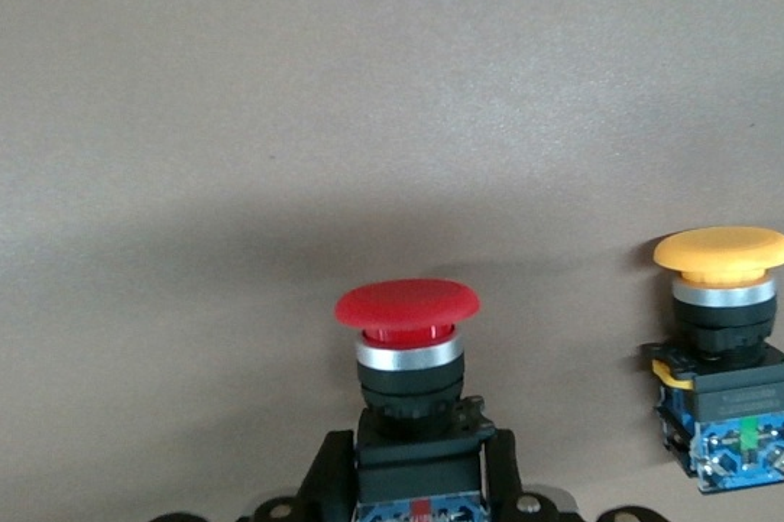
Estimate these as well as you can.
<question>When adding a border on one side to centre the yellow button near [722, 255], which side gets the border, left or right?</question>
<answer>right</answer>
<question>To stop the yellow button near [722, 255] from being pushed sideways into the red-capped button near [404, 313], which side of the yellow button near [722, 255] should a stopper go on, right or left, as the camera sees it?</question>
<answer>left</answer>
